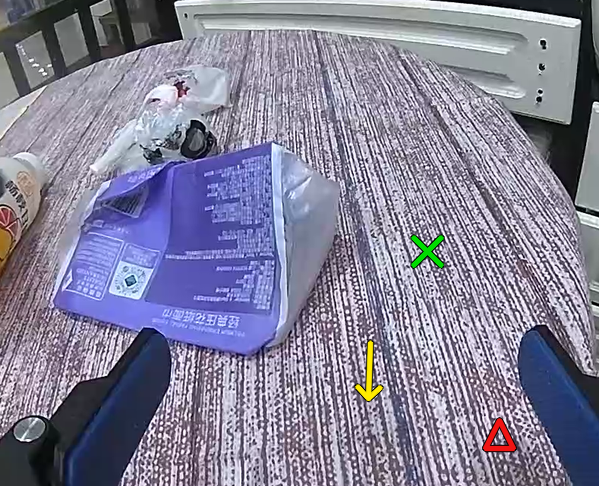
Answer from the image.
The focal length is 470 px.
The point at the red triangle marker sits 0.154 m from the camera.
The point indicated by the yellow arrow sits 0.179 m from the camera.
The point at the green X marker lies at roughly 0.232 m from the camera.
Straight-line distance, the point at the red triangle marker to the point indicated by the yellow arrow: 0.054 m.
